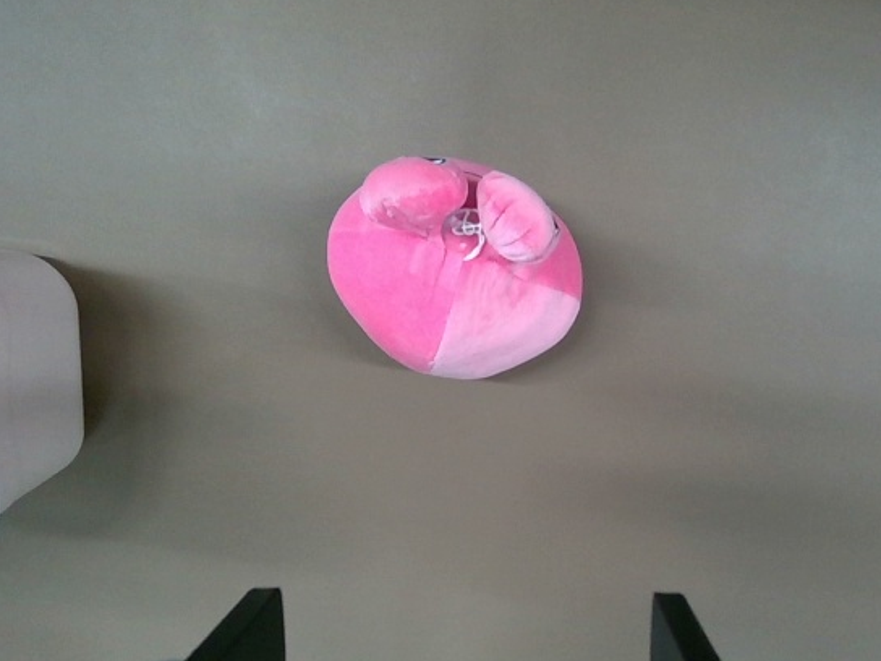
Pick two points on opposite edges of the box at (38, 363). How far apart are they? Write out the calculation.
Real size ≈ 18.1 cm
Edges: (38, 258), (38, 486)
Size in pixels = 486 - 258 = 228 px
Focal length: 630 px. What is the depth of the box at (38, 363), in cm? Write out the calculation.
Distance from the camera = focal length * real size / size in pixels = 630 * 18.1 / 228 = 50.0 cm
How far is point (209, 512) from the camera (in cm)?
57.7
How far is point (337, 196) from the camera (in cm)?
51.1
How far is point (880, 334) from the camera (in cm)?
53.4
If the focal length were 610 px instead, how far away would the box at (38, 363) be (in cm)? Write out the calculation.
Distance from the camera = focal length * real size / size in pixels = 610 * 18.1 / 228 = 48.4 cm
